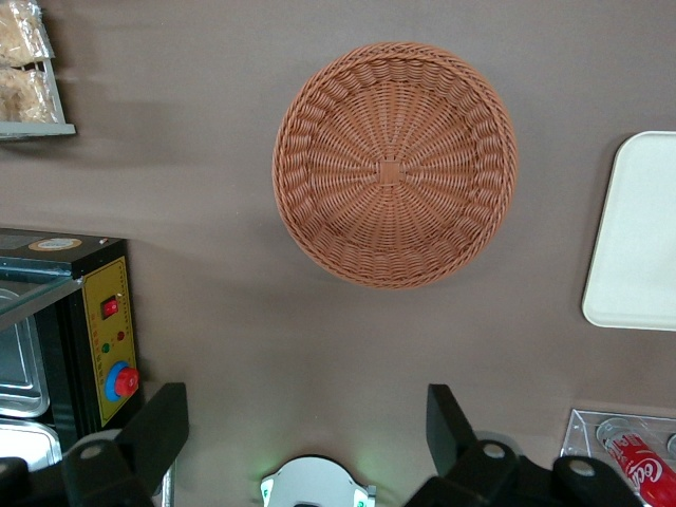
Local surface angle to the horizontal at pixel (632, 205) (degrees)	0°
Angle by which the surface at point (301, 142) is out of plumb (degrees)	34°
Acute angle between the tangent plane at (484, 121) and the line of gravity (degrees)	27°
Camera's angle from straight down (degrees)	18°
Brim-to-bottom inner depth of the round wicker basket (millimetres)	47 millimeters
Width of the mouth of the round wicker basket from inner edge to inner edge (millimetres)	273 millimeters
